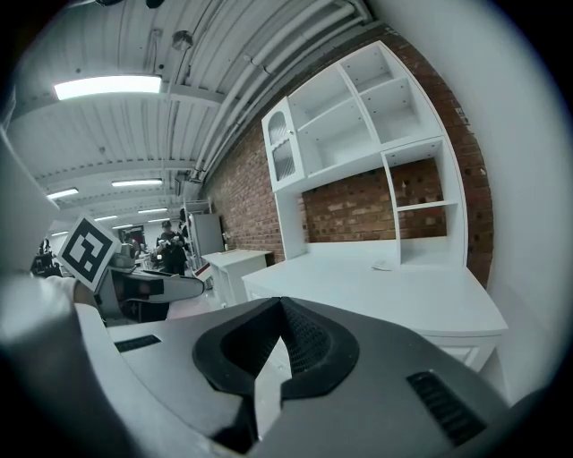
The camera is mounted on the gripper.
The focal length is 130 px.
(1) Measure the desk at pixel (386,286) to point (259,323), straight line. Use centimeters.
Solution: 48.5 cm
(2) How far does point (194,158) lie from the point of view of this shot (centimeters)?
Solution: 261.6 cm
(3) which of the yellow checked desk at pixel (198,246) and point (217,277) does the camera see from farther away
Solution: no yellow checked desk visible
